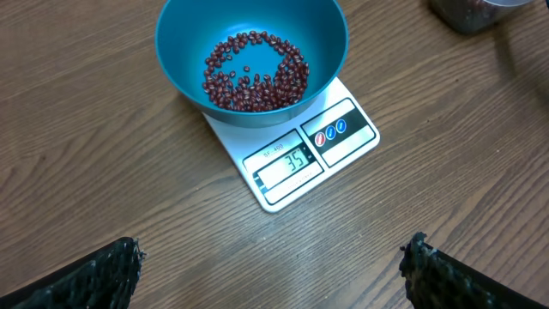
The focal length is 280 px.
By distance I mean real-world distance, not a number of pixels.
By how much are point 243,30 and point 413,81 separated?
0.724ft

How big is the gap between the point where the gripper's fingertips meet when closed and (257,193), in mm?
186

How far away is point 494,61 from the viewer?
36.6cm

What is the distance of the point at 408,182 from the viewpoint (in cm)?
30.6

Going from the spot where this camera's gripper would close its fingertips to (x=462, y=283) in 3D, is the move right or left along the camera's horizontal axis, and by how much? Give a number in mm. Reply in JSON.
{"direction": "right", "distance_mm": 48}

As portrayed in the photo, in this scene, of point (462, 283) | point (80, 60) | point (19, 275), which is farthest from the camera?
point (80, 60)

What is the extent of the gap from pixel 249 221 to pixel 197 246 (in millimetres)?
56

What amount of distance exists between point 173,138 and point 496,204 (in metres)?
0.364

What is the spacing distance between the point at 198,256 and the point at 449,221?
10.36 inches

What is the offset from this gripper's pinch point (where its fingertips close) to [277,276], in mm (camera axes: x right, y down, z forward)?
(3, 84, 175)

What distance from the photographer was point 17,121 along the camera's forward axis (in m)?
0.319

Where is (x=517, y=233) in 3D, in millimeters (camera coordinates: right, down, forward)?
(256, 82, 291)

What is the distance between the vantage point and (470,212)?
0.297m

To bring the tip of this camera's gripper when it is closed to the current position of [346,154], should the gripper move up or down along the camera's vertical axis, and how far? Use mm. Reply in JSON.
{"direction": "up", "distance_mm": 34}

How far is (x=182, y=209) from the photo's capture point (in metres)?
0.290

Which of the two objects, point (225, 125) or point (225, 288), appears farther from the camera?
point (225, 125)

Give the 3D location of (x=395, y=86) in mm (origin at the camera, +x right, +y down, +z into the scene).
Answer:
(151, -87, 348)

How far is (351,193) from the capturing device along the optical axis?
11.82 inches

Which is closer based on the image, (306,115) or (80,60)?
(306,115)

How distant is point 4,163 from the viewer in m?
0.301

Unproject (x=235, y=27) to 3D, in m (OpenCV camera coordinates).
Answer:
(-0.045, -0.143, 0.312)

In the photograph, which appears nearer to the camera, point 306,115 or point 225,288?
point 225,288

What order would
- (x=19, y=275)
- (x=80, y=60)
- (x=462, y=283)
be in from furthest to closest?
(x=80, y=60), (x=19, y=275), (x=462, y=283)

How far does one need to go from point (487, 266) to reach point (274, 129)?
0.846ft

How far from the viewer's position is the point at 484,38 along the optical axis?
0.379 meters

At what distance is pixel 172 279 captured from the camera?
0.875ft

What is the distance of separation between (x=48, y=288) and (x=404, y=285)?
0.292 metres
